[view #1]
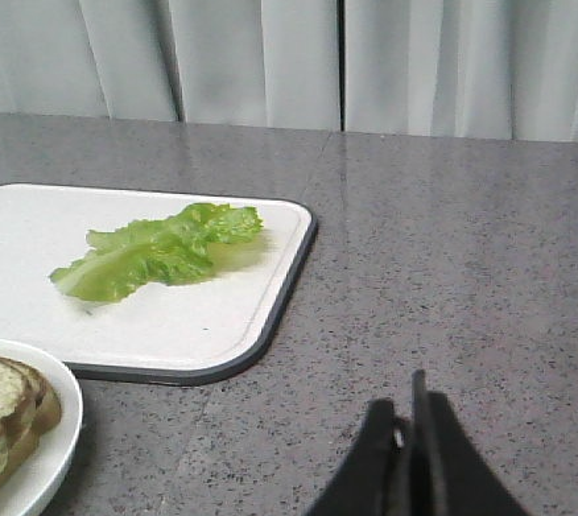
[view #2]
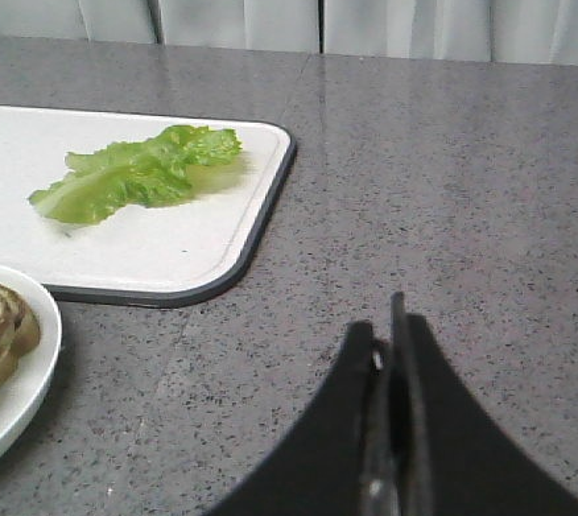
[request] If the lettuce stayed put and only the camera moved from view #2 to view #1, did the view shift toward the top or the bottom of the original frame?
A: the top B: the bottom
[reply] A
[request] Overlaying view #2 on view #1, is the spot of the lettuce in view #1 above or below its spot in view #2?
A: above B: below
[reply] B
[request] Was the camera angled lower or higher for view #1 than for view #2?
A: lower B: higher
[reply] B
